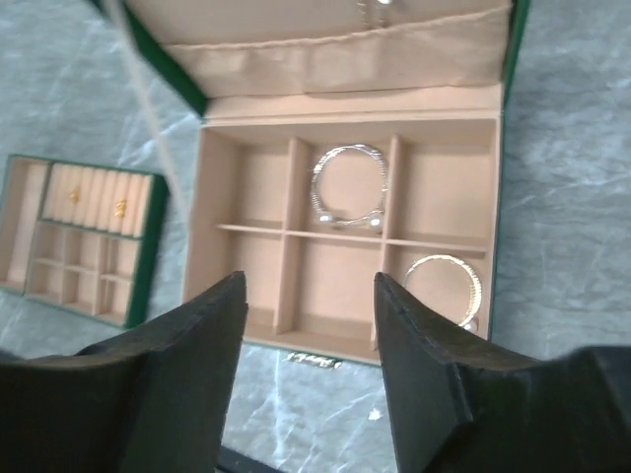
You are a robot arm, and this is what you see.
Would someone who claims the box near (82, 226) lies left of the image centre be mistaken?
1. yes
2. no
2. no

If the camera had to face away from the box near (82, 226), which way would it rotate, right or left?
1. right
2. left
1. right

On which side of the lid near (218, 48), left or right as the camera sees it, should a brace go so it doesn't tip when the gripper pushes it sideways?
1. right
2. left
2. left

